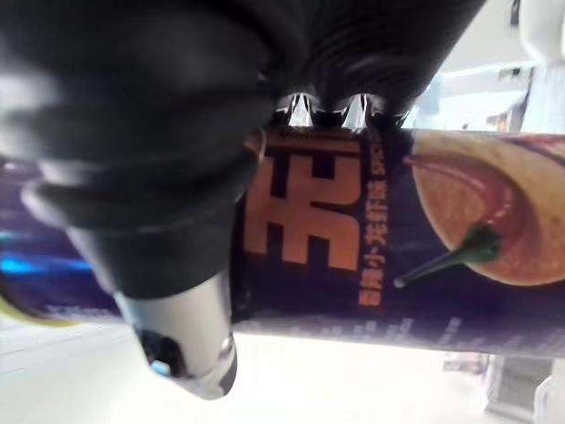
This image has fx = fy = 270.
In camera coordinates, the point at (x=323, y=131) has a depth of 9 centimetres.
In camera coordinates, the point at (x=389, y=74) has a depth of 7 centimetres.
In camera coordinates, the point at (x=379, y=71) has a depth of 7 centimetres.
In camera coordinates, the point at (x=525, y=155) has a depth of 8 centimetres.
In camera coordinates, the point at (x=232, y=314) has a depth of 8 centimetres.
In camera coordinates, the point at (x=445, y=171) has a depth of 8 centimetres.
